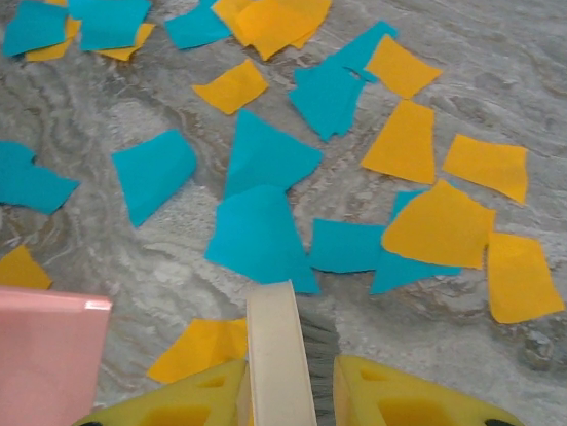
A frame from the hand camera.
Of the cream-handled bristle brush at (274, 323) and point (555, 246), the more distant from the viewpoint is point (555, 246).
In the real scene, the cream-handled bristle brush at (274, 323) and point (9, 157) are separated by 27.9cm, point to point.
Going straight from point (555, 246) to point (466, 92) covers 14.2cm.
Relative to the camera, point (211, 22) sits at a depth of 35.8cm.
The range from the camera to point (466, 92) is 33.3cm.
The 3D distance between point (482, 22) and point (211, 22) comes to 24.8cm.
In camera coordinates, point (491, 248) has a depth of 27.0cm.
